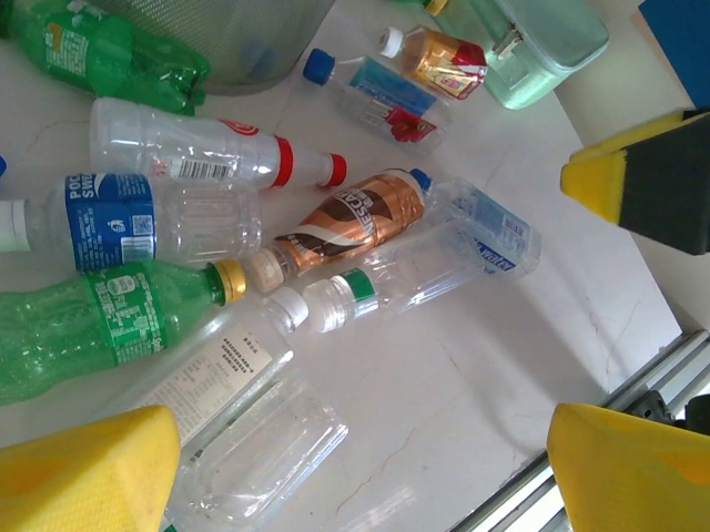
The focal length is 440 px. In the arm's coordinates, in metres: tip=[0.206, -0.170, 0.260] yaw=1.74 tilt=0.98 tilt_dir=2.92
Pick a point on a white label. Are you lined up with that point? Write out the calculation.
White label: at (211, 379)
Going straight down, the gripper lands at: (200, 451)
Offset right in the picture ≈ 0.000 m
Offset up in the picture ≈ 0.040 m
Picture right, in the arm's axes = (cos(yaw), sin(yaw)) = (cos(1.74), sin(1.74)) = (-0.168, 0.986)
Picture up, in the arm's axes = (-sin(yaw), cos(yaw)) = (-0.986, -0.168)
Move = offset right × picture right + offset up × picture up = 0.000 × (-0.168, 0.986) + 0.040 × (-0.986, -0.168) = (-0.039, -0.007) m
New position = tip + move = (0.206, -0.170) + (-0.039, -0.007) = (0.167, -0.177) m
Length of the move = √((-0.039)² + (-0.007)²) = 0.040 m
Lined up (within 0.02 m)? 0.040 ≥ 0.02, so no
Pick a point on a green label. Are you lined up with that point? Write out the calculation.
Green label: at (134, 321)
Going straight down, the gripper lands at: (200, 451)
Offset right in the picture ≈ -0.047 m
Offset up in the picture ≈ 0.068 m
Picture right, in the arm's axes = (cos(yaw), sin(yaw)) = (cos(1.74), sin(1.74)) = (-0.168, 0.986)
Picture up, in the arm's axes = (-sin(yaw), cos(yaw)) = (-0.986, -0.168)
Move = offset right × picture right + offset up × picture up = -0.047 × (-0.168, 0.986) + 0.068 × (-0.986, -0.168) = (-0.059, -0.058) m
New position = tip + move = (0.206, -0.170) + (-0.059, -0.058) = (0.147, -0.228) m
Length of the move = √((-0.059)² + (-0.058)²) = 0.083 m
Lined up (within 0.02 m)? 0.083 ≥ 0.02, so no
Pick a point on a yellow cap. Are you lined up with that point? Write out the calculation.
Yellow cap: at (230, 270)
Going straight down, the gripper lands at: (200, 451)
Offset right in the picture ≈ 0.006 m
Offset up in the picture ≈ 0.116 m
Picture right, in the arm's axes = (cos(yaw), sin(yaw)) = (cos(1.74), sin(1.74)) = (-0.168, 0.986)
Picture up, in the arm's axes = (-sin(yaw), cos(yaw)) = (-0.986, -0.168)
Move = offset right × picture right + offset up × picture up = 0.006 × (-0.168, 0.986) + 0.116 × (-0.986, -0.168) = (-0.115, -0.014) m
New position = tip + move = (0.206, -0.170) + (-0.115, -0.014) = (0.091, -0.184) m
Length of the move = √((-0.115)² + (-0.014)²) = 0.116 m
Lined up (within 0.02 m)? 0.116 ≥ 0.02, so no
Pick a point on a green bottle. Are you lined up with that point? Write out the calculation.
Green bottle: at (102, 320)
Going straight down, the gripper lands at: (200, 451)
Offset right in the picture ≈ -0.064 m
Offset up in the picture ≈ 0.067 m
Picture right, in the arm's axes = (cos(yaw), sin(yaw)) = (cos(1.74), sin(1.74)) = (-0.168, 0.986)
Picture up, in the arm's axes = (-sin(yaw), cos(yaw)) = (-0.986, -0.168)
Move = offset right × picture right + offset up × picture up = -0.064 × (-0.168, 0.986) + 0.067 × (-0.986, -0.168) = (-0.055, -0.074) m
New position = tip + move = (0.206, -0.170) + (-0.055, -0.074) = (0.151, -0.244) m
Length of the move = √((-0.055)² + (-0.074)²) = 0.092 m
Lined up (within 0.02 m)? 0.092 ≥ 0.02, so no
